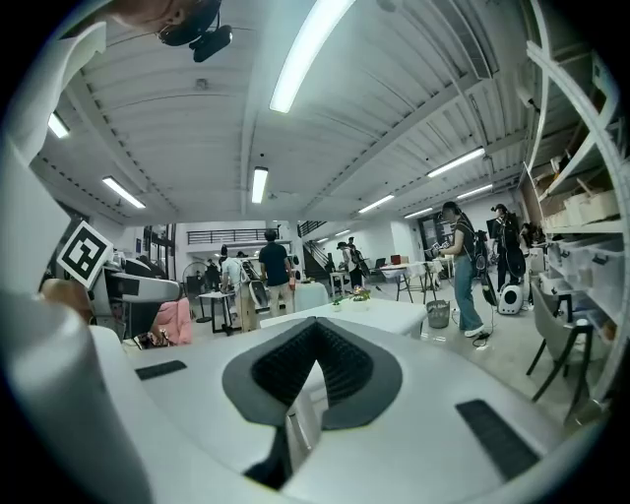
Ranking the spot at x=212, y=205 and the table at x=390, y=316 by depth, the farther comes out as the spot at x=212, y=205.
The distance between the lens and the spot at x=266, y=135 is 1.7 m.
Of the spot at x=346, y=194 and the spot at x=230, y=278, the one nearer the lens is the spot at x=230, y=278.
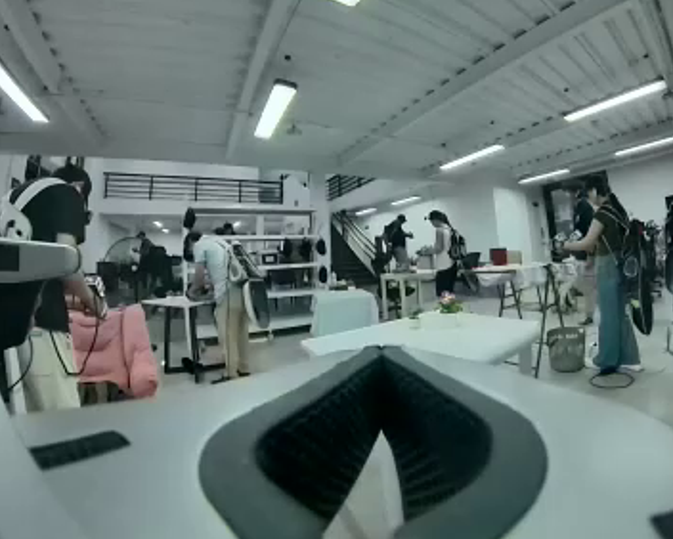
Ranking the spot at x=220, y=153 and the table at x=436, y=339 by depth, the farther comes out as the spot at x=220, y=153.
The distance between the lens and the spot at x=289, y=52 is 2.1 m.
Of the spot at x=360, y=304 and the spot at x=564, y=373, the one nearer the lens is the spot at x=564, y=373.
